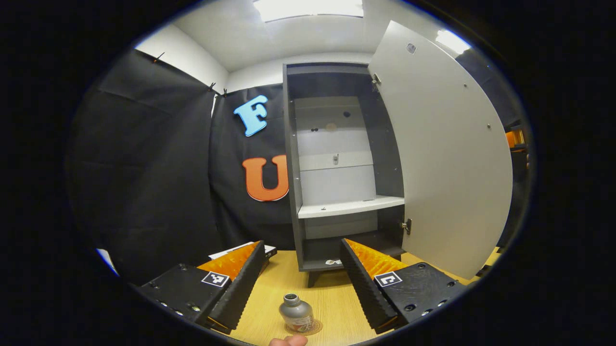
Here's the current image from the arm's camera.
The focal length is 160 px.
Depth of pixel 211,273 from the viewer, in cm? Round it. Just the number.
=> 7
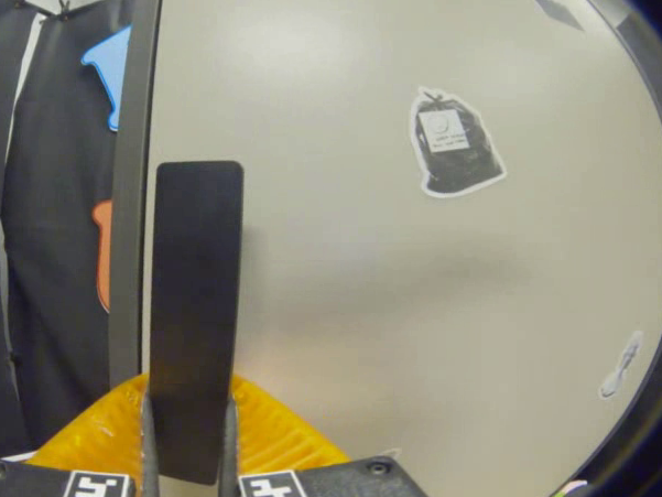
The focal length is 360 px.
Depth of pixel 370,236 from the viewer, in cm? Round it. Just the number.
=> 15
